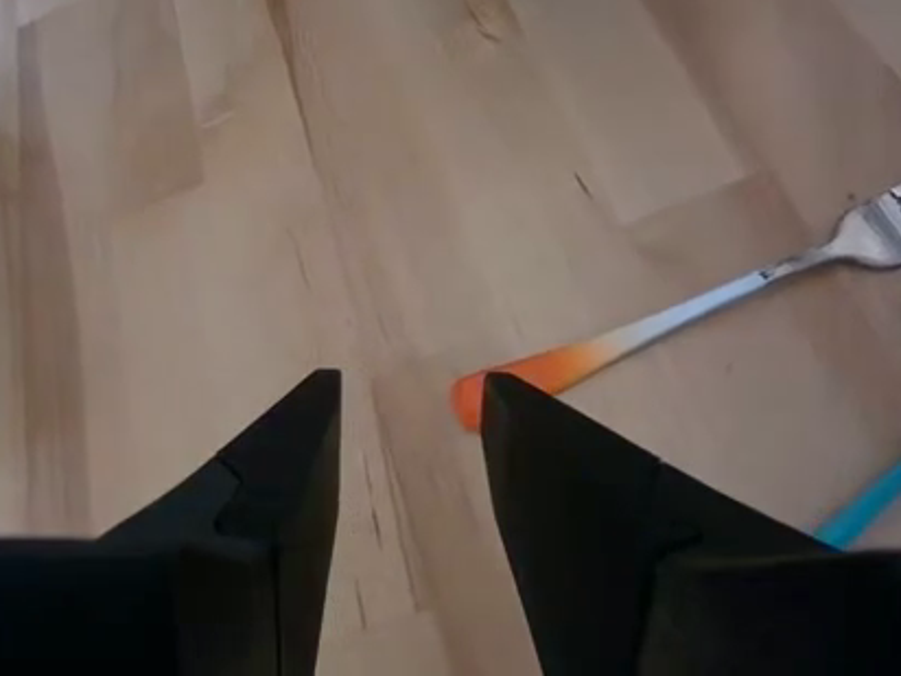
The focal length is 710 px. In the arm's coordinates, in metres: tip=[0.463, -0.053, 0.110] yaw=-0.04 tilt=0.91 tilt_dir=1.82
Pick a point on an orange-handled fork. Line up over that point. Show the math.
Orange-handled fork: pixel (705, 305)
Where the gripper would land: (531, 533)
Gap right in the picture ≈ 0.058 m
Gap up in the picture ≈ 0.058 m
Picture right, in the arm's axes = (cos(yaw), sin(yaw)) = (cos(-0.04), sin(-0.04)) = (0.999, -0.040)
Picture up, in the arm's axes = (-sin(yaw), cos(yaw)) = (0.040, 0.999)
Move = gap right × picture right + gap up × picture up = 0.058 × (0.999, -0.040) + 0.058 × (0.040, 0.999) = (0.060, 0.056) m
New position = tip + move = (0.463, -0.053) + (0.060, 0.056) = (0.523, 0.003) m
Length of the move = √(0.060² + 0.056²) = 0.082 m
Lined up before moving (within 0.02 m)? 0.082 ≥ 0.02, so no
